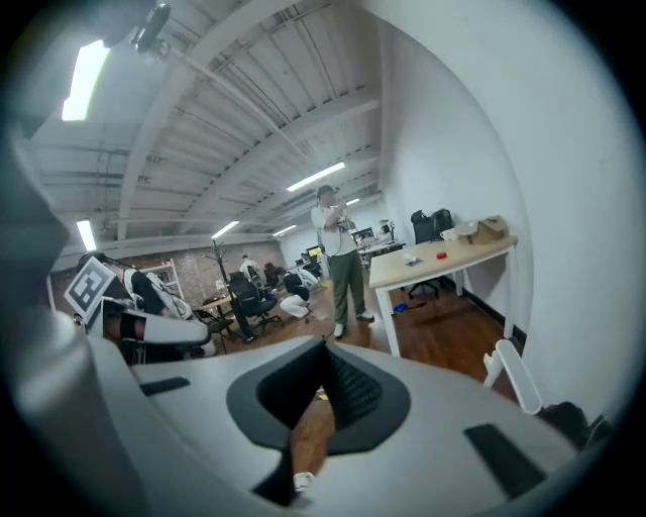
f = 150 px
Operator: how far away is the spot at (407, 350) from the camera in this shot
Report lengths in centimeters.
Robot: 107.2cm
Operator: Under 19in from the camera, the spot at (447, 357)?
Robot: no
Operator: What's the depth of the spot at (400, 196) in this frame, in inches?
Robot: 119.8in
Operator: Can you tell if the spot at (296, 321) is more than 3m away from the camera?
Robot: no
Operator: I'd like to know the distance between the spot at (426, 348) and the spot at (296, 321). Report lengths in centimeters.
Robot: 207.4cm
